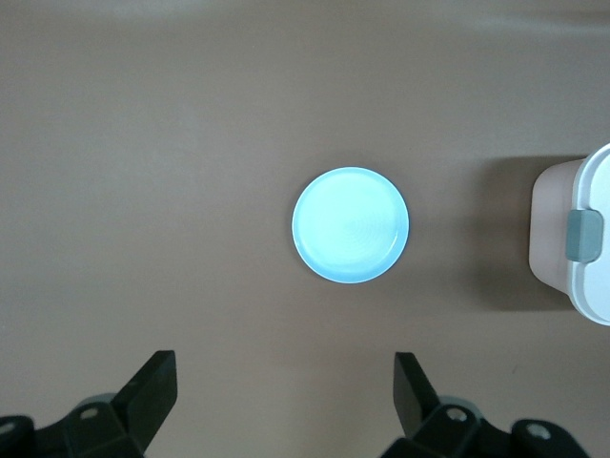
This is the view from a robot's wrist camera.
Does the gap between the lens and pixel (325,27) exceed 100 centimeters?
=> No
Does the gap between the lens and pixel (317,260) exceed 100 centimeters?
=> No
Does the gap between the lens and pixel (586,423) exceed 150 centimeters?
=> No
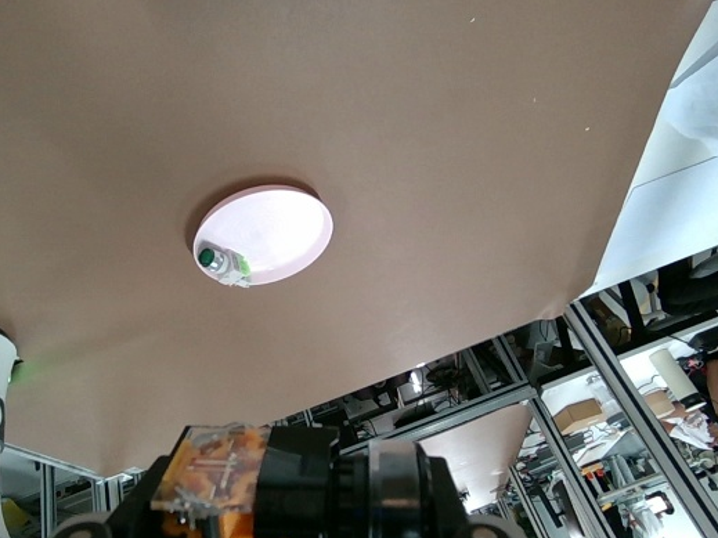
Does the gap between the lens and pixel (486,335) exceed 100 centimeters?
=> Yes
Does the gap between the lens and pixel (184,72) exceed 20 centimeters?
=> Yes
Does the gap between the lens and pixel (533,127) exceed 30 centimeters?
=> Yes
